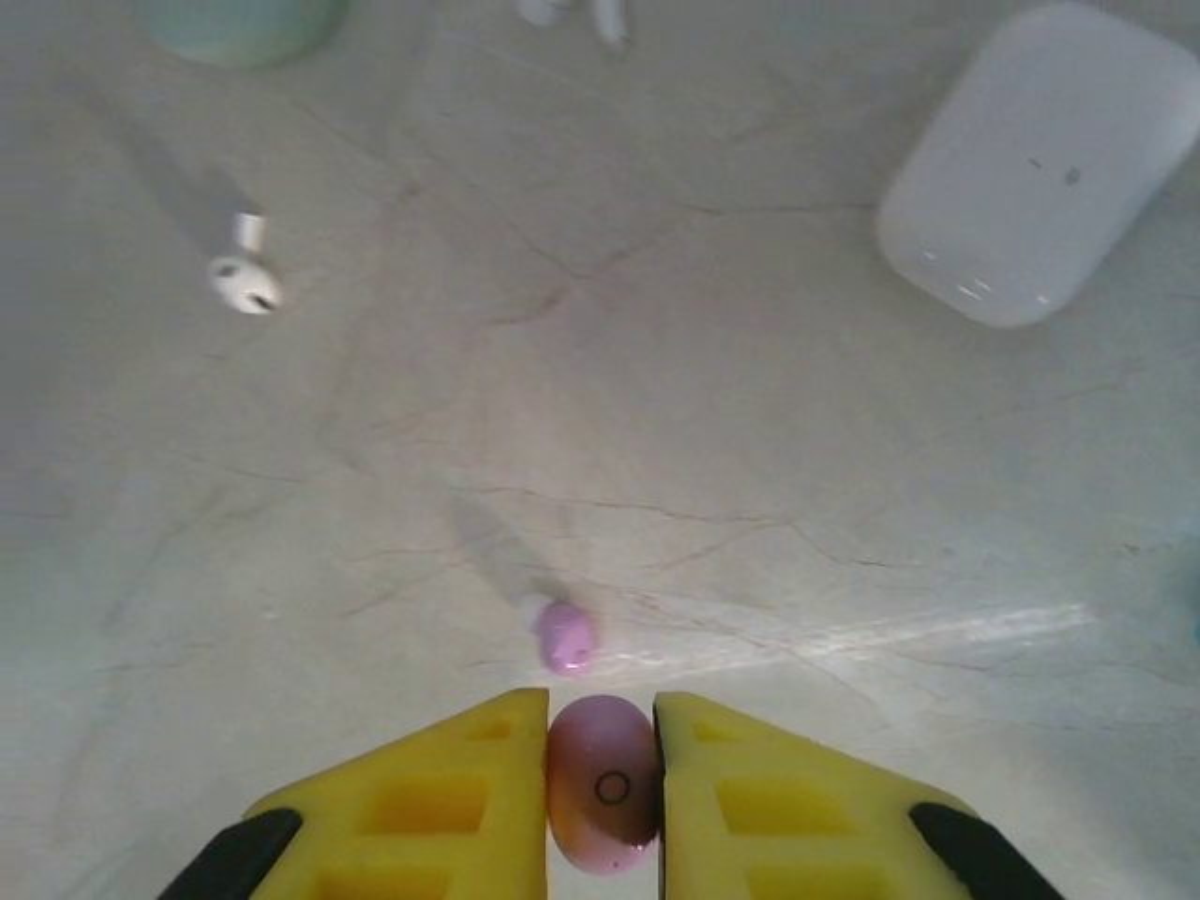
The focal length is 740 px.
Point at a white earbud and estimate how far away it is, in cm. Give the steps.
Position in the image: (239, 276)
Edge pixels: (208, 275), (259, 262)
Apparent size = √((259 − 208)² + (275 − 262)²) = 53 px
Real size ≈ 1.5 cm
Distance = focal length × real size ÷ apparent size = 740 × 1.5 ÷ 53 = 20.9 cm
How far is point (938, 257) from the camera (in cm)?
15.9
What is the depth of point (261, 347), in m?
0.247
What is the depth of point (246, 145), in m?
0.232
